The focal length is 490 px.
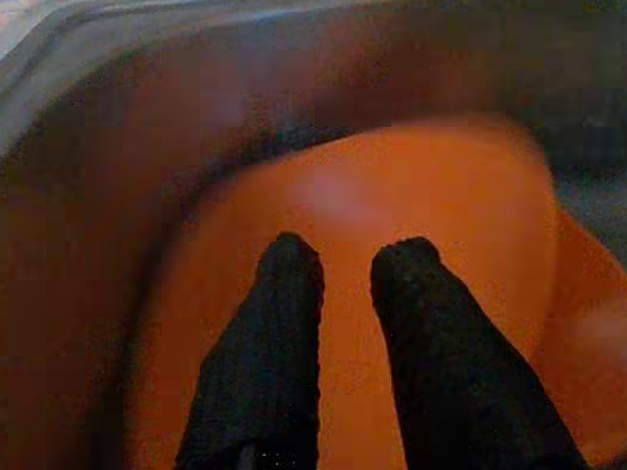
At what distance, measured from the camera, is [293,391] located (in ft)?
0.203

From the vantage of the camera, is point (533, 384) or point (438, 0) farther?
point (438, 0)

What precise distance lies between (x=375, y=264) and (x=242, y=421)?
0.045 meters

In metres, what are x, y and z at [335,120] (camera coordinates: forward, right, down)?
(0.324, 0.015, -0.078)

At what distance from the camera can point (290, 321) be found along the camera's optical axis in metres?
0.072

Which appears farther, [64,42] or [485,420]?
[64,42]

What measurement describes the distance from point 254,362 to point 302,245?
0.116 ft

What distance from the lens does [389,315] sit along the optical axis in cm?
8.3

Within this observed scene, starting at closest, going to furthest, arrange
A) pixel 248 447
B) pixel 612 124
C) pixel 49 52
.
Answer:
pixel 248 447 → pixel 49 52 → pixel 612 124

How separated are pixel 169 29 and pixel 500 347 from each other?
0.271 m

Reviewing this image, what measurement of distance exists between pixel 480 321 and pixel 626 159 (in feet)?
1.141

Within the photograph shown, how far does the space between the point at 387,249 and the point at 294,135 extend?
247mm

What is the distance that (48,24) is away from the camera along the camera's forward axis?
0.947 feet

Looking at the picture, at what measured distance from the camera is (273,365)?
6.4 centimetres

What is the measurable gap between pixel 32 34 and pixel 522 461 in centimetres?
33.0

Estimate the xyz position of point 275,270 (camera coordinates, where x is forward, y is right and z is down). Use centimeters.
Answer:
(8.5, -0.7, 0.6)

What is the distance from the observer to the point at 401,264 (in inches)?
3.43

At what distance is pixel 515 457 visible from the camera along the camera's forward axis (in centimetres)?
5.5

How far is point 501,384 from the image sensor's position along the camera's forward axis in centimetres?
6.1

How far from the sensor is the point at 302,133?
327mm

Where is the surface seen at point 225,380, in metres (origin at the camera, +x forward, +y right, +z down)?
(0.063, -0.011, 0.019)

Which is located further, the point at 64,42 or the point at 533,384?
the point at 64,42

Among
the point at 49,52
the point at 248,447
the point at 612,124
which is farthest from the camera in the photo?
the point at 612,124
